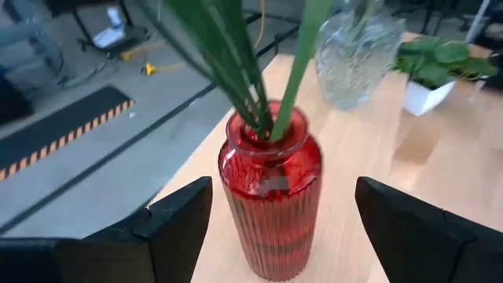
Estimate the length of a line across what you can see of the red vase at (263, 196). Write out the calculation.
Real size: about 4.6 cm
Edge pixels: (228, 200), (319, 191)
Size in pixels = sqrt((319 - 228)^2 + (200 - 191)^2) = 91 px
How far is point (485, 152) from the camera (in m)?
0.424
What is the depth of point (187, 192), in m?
0.087
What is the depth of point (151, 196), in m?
1.502
